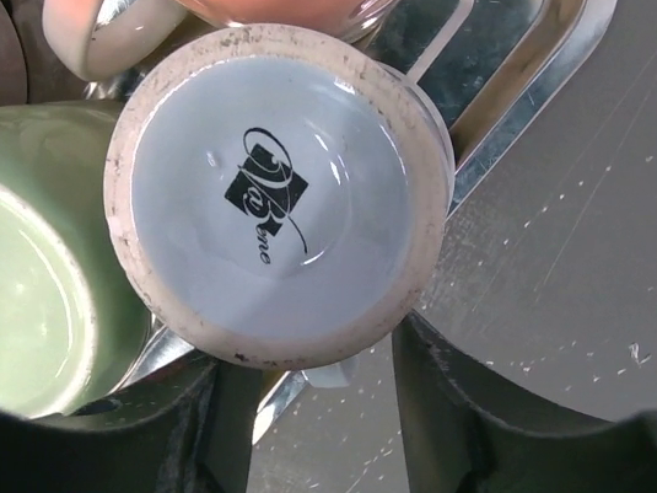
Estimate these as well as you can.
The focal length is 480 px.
The z-distance from the camera to the spot at pixel (307, 365) is 3.8 inches.
The distance between the lens and the spot at pixel (108, 85) is 7.1 inches.
Between the spot at pixel (323, 149) and the spot at pixel (147, 369), the one closer to the camera is the spot at pixel (323, 149).
The distance from the spot at pixel (475, 444) to the spot at pixel (532, 124) is 5.9 inches.
The estimated depth of the spot at pixel (475, 444) from the camera is 2.5 inches.
The spot at pixel (532, 124) is at a depth of 7.1 inches.
